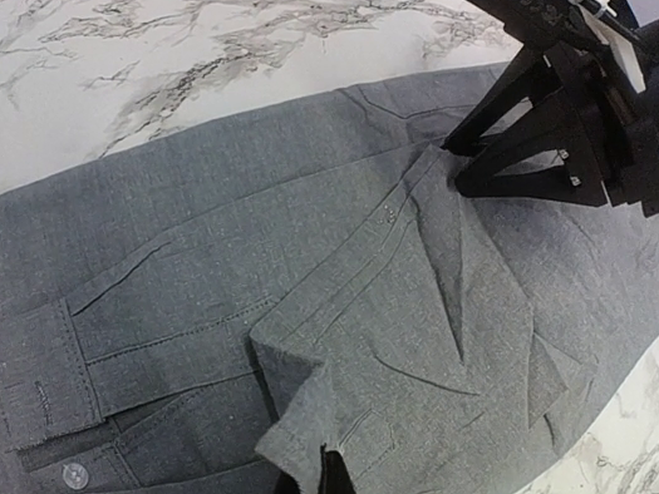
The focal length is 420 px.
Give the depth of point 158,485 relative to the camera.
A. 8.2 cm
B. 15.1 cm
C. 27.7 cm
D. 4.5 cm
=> B.
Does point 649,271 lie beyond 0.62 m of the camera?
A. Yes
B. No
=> B.
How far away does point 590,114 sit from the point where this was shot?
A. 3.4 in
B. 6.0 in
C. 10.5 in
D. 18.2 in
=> B.
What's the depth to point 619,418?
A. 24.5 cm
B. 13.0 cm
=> A.
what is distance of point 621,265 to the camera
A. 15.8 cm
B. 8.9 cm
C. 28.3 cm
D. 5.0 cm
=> C.
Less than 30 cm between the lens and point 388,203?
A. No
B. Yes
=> B.
